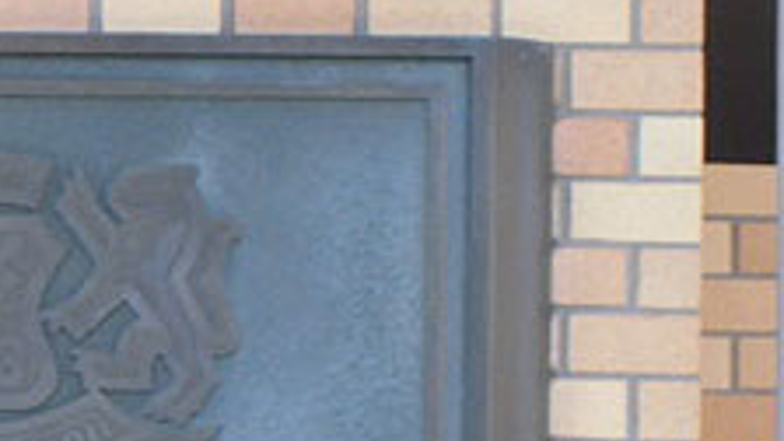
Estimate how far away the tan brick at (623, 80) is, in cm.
405.4
